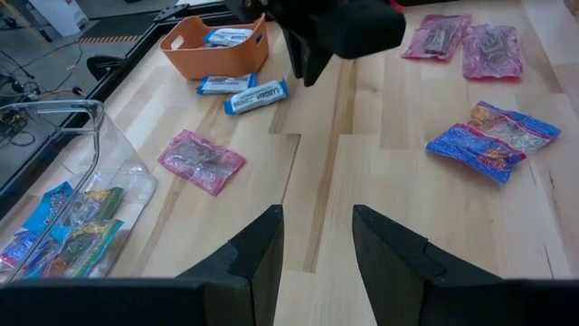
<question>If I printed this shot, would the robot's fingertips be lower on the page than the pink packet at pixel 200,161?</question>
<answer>Yes.</answer>
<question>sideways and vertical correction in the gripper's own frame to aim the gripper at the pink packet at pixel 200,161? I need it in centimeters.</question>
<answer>It's 12.0 cm to the left and 5.9 cm down.</answer>
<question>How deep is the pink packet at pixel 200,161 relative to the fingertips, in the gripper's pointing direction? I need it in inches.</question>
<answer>Approximately 9.1 in.</answer>
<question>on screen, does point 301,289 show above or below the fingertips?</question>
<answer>In the frame, point 301,289 is below the fingertips.</answer>
